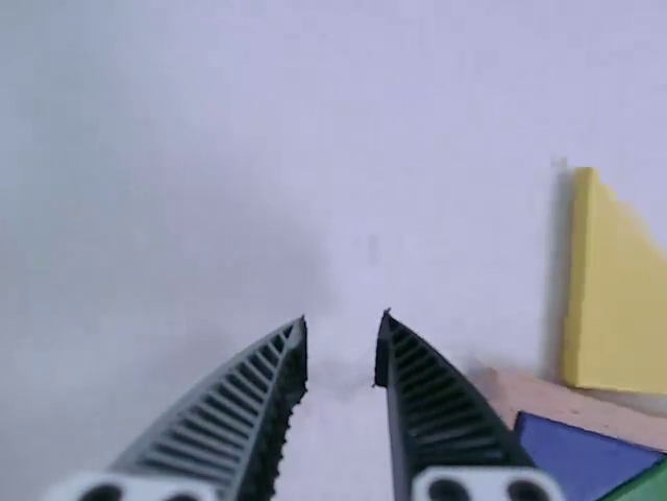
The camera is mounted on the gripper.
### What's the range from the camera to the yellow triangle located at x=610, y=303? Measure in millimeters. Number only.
147

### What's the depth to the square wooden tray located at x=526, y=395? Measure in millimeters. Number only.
140

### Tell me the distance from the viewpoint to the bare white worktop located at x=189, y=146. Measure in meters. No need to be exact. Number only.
0.15

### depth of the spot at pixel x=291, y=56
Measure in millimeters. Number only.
148

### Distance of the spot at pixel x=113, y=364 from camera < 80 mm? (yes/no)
no

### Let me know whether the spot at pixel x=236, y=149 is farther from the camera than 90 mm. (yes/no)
yes

